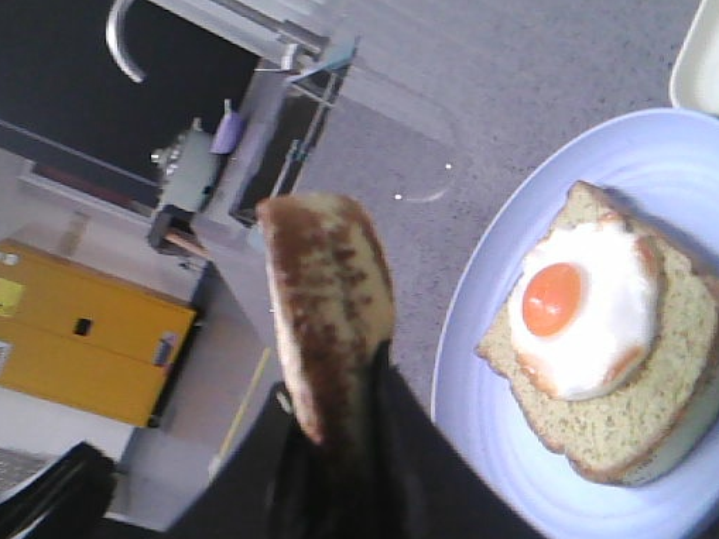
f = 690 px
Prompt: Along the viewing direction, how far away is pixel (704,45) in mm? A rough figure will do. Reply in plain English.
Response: It's roughly 356 mm from the lens.

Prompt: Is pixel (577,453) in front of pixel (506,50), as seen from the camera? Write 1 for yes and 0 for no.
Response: 1

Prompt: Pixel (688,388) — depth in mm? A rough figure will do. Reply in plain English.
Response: I'd estimate 266 mm.

